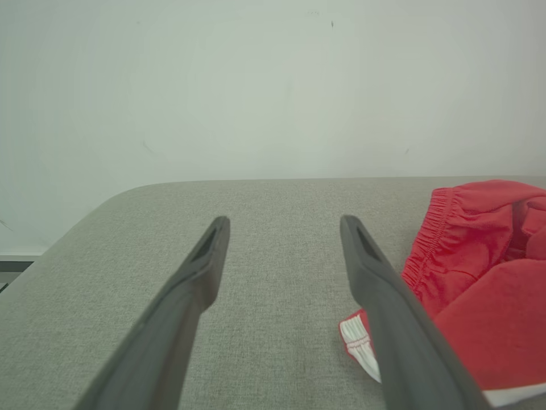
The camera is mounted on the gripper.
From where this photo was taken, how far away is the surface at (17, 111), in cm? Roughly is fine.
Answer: 62
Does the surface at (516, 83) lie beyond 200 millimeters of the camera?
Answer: yes
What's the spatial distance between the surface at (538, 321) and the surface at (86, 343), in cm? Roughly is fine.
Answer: 33
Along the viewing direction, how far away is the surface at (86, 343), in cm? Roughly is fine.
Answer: 22
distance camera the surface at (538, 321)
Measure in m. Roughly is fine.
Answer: 0.16
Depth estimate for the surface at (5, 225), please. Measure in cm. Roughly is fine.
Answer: 75
